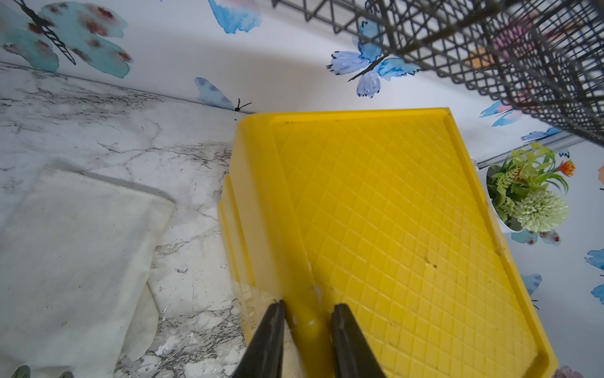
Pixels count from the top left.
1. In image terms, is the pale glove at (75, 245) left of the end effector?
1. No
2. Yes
2.
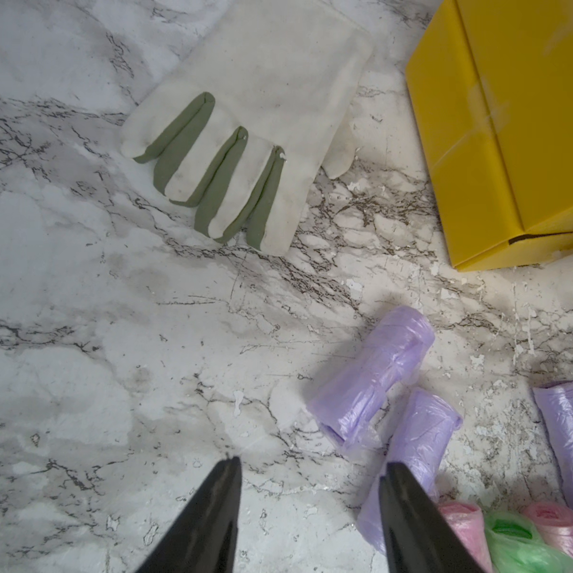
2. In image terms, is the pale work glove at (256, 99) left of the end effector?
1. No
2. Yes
2.
